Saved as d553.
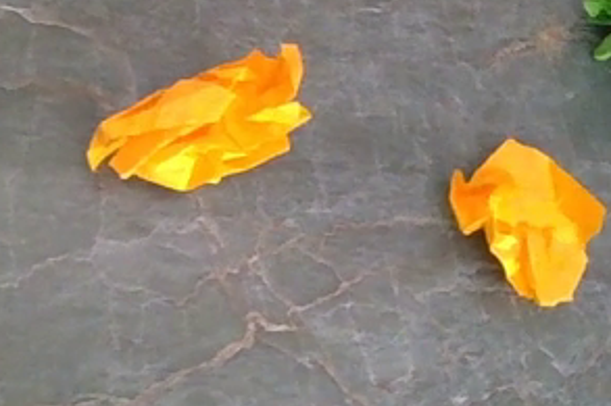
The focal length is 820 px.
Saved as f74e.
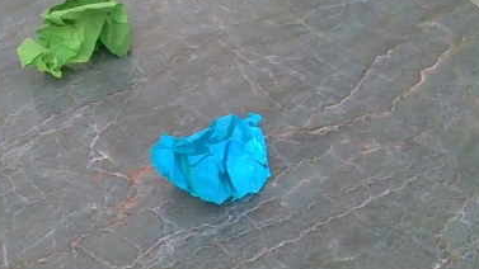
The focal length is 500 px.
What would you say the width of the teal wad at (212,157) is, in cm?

2.9 centimetres

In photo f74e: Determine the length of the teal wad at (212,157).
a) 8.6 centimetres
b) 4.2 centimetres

b

